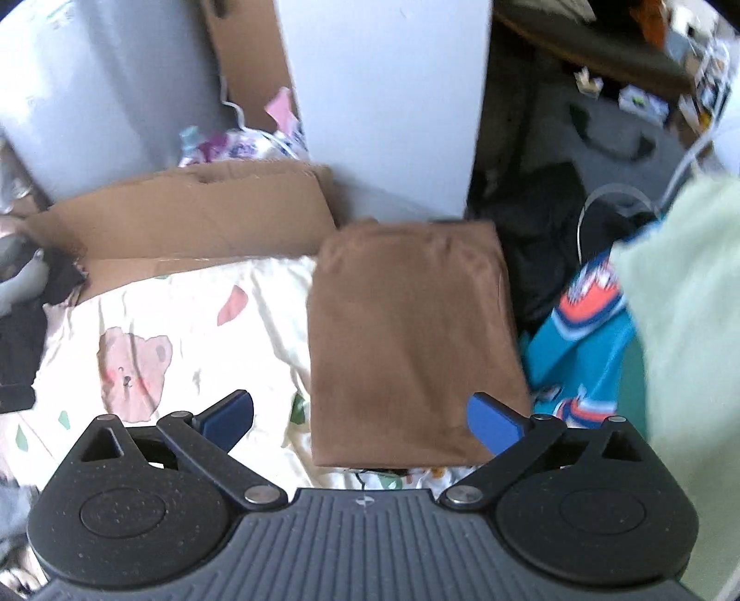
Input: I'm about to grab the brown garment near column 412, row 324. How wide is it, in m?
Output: roughly 0.273 m
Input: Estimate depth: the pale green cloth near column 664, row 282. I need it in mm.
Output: The depth is 186 mm.
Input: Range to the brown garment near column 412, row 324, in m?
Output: Around 0.450 m.
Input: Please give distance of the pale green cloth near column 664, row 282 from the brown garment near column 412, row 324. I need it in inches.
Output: Estimated: 12.4 in.
